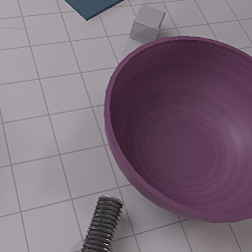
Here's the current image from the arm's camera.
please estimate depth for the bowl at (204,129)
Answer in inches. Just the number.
9.8
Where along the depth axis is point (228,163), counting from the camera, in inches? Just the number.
9.3
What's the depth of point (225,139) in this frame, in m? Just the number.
0.246
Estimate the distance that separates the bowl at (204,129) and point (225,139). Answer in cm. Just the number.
1.6
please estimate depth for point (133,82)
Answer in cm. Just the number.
22.9
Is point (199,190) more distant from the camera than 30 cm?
no
